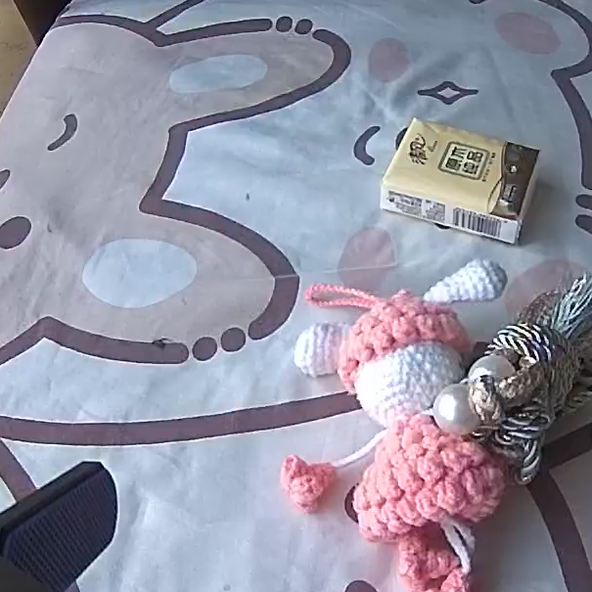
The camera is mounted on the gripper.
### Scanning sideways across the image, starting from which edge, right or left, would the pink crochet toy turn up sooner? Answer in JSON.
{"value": "right"}

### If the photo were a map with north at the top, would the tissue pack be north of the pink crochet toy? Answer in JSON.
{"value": "yes"}

